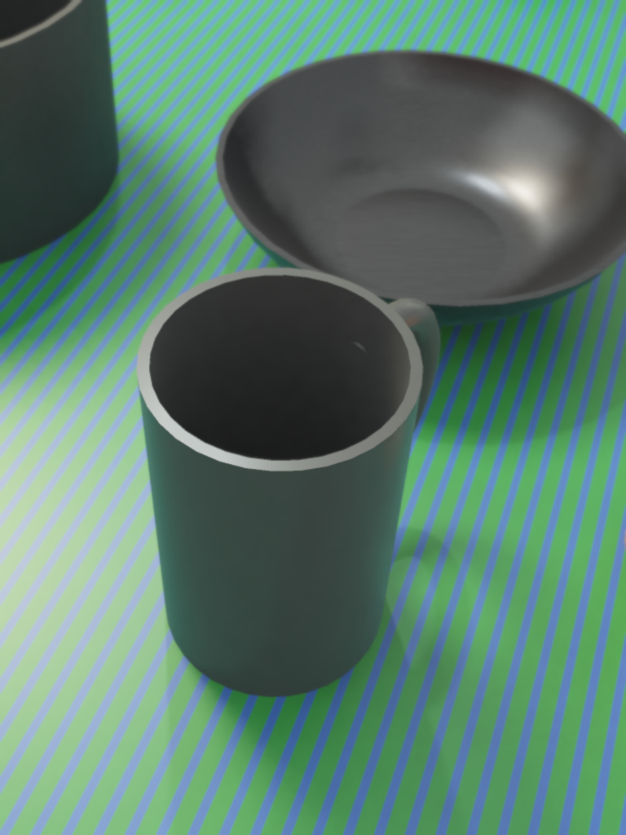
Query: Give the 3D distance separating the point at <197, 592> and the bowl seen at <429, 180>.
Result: 27.1 cm
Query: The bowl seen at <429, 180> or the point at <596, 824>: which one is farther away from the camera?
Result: The bowl seen at <429, 180>
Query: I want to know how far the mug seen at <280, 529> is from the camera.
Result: 25.3 cm
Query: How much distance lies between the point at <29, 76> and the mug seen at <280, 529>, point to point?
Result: 23.4 cm
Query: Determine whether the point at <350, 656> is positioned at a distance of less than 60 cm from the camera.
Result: Yes
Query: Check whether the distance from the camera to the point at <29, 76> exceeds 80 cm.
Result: No
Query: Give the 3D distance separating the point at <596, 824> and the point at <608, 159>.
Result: 27.9 cm
